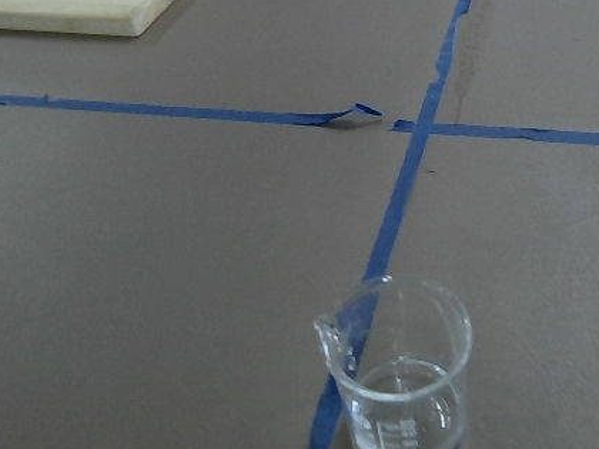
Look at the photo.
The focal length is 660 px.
**Question:** Going by depth from the camera, is pixel [291, 311] the nearer one relative to pixel [378, 73]?
**Answer:** yes

**Question:** I'd like the distance from the camera to pixel [488, 224]. (Unit: inches)
**Answer:** 12.6

**Question:** depth of pixel [489, 36]
(Unit: inches)
**Answer:** 17.1

**Question:** So how far away from us is pixel [0, 60] in this picture? (Unit: inches)
**Answer:** 20.8

**Question:** From this vantage point, how far off is pixel [178, 434]? (Unit: inches)
**Answer:** 10.8

